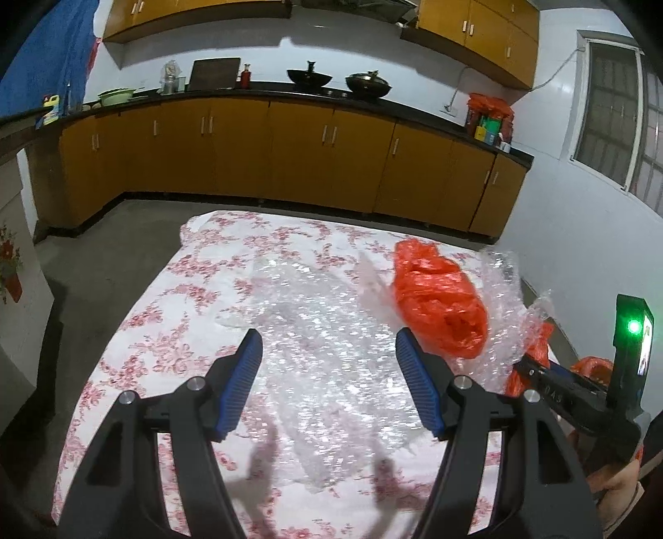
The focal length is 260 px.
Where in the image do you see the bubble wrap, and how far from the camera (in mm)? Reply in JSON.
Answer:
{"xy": [331, 331], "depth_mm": 229}

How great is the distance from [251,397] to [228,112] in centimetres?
155.3

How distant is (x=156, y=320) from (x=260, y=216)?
266mm

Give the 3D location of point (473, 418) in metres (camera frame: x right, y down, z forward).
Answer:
(0.041, 0.042, 0.055)

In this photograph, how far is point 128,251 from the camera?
1.04 meters

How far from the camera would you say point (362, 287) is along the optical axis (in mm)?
290

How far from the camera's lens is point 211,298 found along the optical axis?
0.26m

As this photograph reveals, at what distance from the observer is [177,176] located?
54.68 inches

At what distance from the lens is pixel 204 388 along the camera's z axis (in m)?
0.07

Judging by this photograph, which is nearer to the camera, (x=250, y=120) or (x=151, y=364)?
(x=151, y=364)

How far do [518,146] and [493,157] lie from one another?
48.9 cm

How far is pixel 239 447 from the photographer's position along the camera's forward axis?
0.461 ft

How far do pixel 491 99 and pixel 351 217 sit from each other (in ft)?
5.48

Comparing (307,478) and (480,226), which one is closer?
(307,478)

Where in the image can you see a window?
(613, 116)

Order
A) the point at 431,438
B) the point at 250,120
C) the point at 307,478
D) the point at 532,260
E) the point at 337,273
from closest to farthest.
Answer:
the point at 307,478, the point at 431,438, the point at 337,273, the point at 250,120, the point at 532,260

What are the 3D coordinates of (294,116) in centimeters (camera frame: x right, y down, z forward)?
(-20.8, -89.2, 126.2)

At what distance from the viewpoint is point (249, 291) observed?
27.4 cm

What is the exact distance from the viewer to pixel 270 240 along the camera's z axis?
1.207ft
